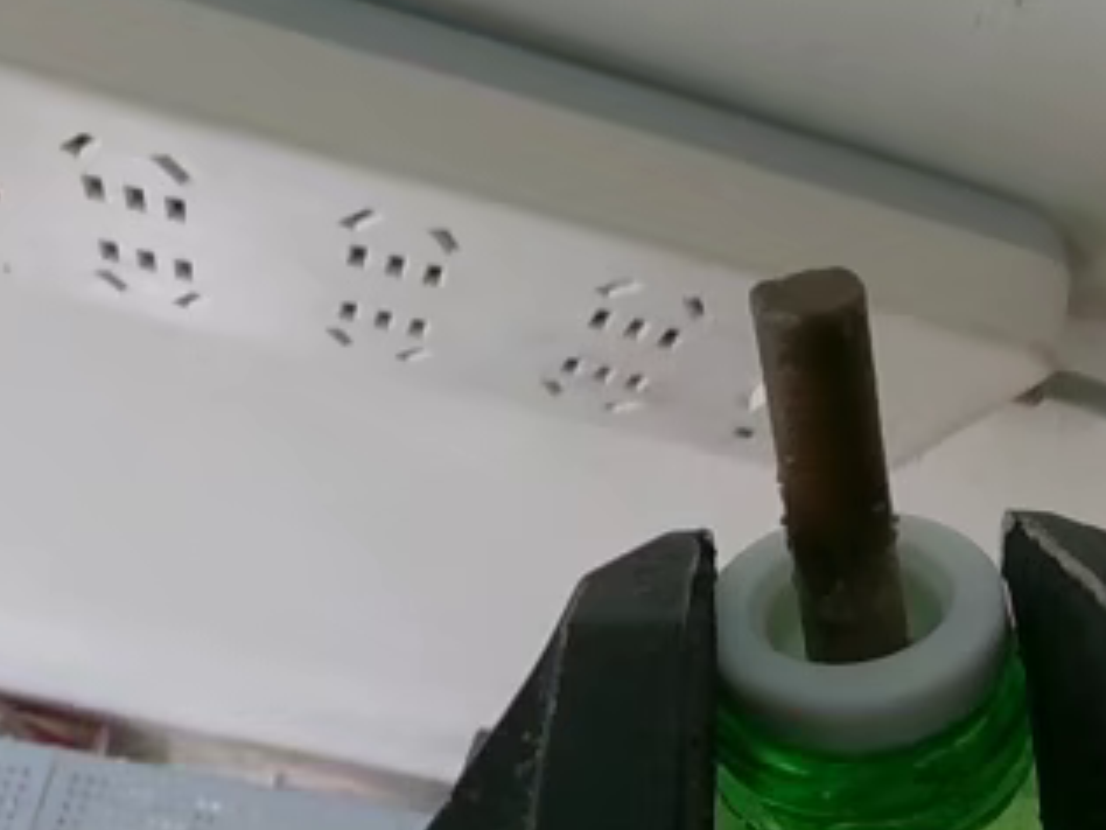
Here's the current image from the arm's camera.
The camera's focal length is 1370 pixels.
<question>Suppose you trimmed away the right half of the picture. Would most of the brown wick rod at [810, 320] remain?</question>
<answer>no</answer>
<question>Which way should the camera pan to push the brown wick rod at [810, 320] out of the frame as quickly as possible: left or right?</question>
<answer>left</answer>
